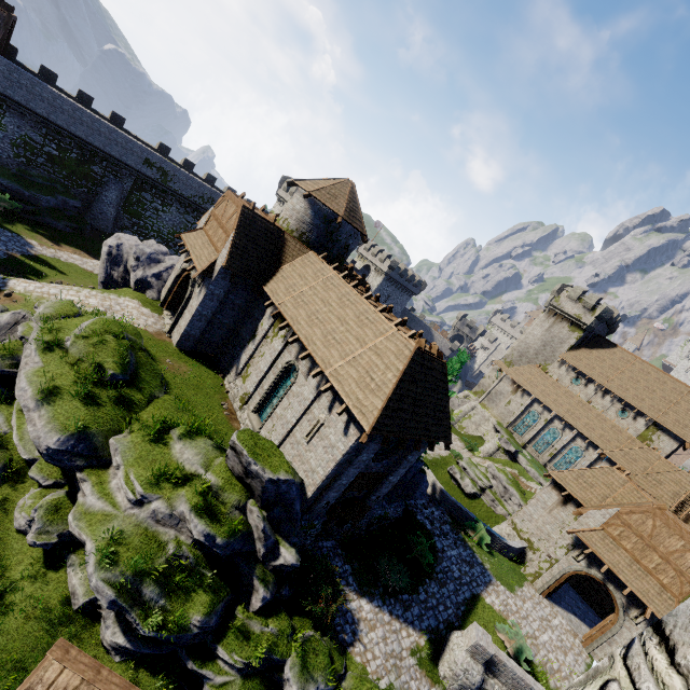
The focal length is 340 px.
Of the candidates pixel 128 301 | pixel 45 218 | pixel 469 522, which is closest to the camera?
pixel 128 301

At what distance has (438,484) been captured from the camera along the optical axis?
84.3ft

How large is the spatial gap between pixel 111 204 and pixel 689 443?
6724cm

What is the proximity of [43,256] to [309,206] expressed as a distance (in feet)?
75.2

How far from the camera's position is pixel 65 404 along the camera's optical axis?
1269 centimetres

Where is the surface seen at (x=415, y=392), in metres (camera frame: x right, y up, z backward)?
(3.09, -2.10, -15.10)

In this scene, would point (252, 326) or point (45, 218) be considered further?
point (45, 218)

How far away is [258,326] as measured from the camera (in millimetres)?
20359

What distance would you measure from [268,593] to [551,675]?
1669 centimetres

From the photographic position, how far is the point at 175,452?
13211 mm

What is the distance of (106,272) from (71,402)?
589 inches

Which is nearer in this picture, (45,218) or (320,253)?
(320,253)

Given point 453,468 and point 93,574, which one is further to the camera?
point 453,468

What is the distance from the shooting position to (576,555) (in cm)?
2217

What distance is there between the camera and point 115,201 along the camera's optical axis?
1499 inches

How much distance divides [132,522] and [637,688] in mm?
13760

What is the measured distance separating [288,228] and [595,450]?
41.7m

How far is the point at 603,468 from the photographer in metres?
25.8

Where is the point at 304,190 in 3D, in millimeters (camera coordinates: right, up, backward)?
(-2501, 9571, -21344)

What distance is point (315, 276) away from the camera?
19.9 metres

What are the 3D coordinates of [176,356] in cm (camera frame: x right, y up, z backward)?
(-975, -65, -1994)

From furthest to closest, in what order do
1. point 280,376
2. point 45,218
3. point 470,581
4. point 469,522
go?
point 45,218
point 469,522
point 470,581
point 280,376

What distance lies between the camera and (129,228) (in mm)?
40969
